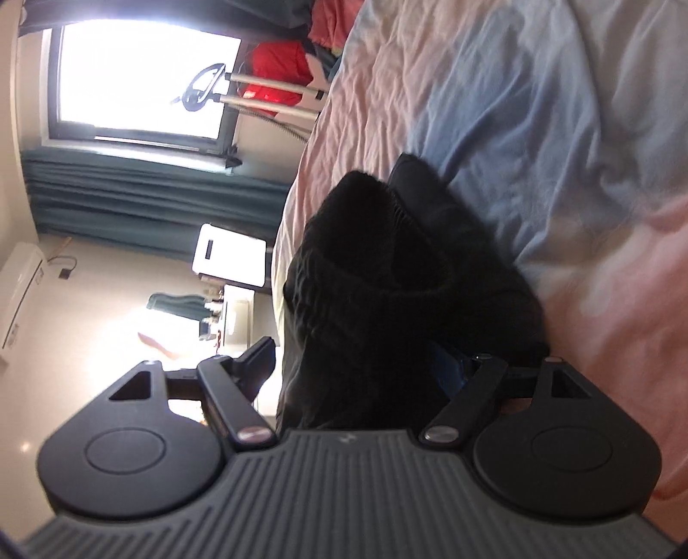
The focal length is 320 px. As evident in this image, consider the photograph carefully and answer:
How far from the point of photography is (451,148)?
0.831 feet

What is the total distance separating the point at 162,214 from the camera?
188.6 centimetres

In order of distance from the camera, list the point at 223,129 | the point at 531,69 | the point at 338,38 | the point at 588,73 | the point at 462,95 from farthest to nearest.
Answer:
the point at 223,129 → the point at 338,38 → the point at 462,95 → the point at 531,69 → the point at 588,73

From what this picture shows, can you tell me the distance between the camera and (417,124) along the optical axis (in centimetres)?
31.5

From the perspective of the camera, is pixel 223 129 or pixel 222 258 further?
pixel 223 129

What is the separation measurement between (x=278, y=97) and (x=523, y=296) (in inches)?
55.33

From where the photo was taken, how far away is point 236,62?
4.545 feet

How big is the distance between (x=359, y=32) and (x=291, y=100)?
2.975ft

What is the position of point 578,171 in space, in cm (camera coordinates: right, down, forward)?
(12.6, -5.3, 13.8)

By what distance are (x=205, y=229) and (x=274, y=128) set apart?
0.703 m

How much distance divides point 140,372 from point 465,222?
205 mm

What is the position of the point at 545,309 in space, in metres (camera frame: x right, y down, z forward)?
(0.110, 0.023, 0.156)

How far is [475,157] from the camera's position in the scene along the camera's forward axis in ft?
0.739

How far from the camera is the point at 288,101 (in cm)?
127.7

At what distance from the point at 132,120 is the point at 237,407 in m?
2.205

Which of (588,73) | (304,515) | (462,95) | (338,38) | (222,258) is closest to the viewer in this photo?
(304,515)

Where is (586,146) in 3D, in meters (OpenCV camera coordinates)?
(0.129, -0.066, 0.131)

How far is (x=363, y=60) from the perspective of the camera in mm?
462

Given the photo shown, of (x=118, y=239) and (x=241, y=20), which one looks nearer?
(x=241, y=20)

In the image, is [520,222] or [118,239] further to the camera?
[118,239]

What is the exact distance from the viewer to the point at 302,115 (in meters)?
1.138

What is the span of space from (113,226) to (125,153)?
0.570m

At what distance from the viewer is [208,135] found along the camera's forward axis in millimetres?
1763
